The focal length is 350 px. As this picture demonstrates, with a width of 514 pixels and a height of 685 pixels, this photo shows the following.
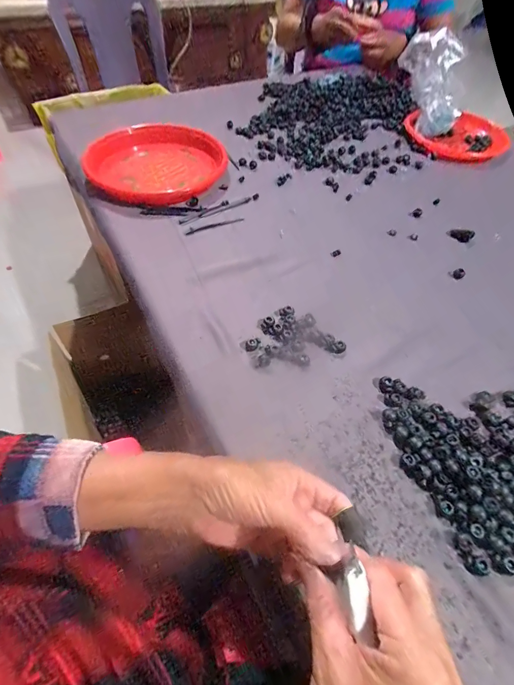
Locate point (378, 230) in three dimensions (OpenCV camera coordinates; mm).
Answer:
(206, -191, 593)

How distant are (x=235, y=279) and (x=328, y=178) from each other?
341mm

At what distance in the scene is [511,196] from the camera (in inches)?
25.89

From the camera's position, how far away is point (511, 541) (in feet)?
1.029

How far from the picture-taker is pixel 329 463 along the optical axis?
1.172ft

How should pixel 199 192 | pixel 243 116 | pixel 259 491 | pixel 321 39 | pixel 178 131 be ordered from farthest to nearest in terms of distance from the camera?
1. pixel 321 39
2. pixel 243 116
3. pixel 178 131
4. pixel 199 192
5. pixel 259 491

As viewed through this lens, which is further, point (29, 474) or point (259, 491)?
point (29, 474)

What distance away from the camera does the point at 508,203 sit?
0.651 m

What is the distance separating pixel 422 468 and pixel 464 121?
2.770 feet

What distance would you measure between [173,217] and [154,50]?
5.779 ft

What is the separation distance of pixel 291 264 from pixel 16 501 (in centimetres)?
44.2

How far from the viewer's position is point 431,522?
0.328 m

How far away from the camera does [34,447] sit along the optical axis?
0.946 ft

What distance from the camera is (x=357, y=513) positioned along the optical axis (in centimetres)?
33.1

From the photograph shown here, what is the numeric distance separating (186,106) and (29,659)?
1056 mm

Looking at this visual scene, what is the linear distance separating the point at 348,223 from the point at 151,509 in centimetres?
52.8

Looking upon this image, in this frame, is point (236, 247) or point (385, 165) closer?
point (236, 247)

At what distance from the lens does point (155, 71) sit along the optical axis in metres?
2.005

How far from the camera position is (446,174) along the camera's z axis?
0.715 metres

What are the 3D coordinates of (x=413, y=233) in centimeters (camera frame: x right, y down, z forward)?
(26.9, -18.7, 59.8)

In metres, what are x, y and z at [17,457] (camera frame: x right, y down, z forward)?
(-0.192, 0.092, 0.279)

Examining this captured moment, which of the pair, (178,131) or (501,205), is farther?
(178,131)

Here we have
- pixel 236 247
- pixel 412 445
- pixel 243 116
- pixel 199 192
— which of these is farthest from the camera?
pixel 243 116
